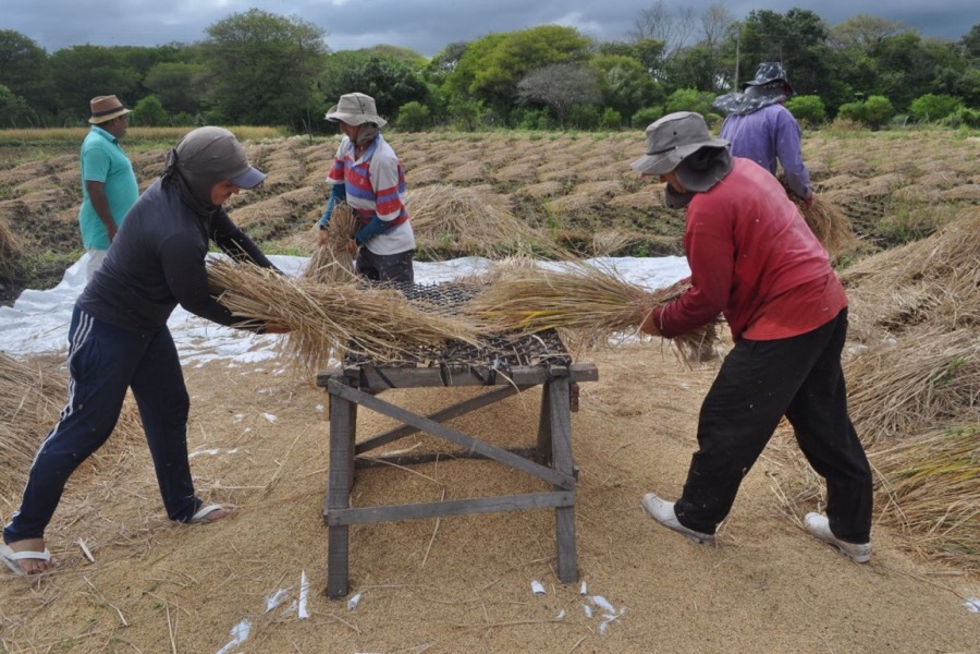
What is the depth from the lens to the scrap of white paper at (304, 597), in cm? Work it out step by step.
Edges: (304, 570), (302, 619)
True size across the view ≈ 16.0 cm
Apparent size = √((304 - 302)² + (619 - 570)²) = 49 px
Focal length ≈ 670 px
Distance = focal length × true size / apparent size = 670 × 16.0 / 49 = 218.8 cm
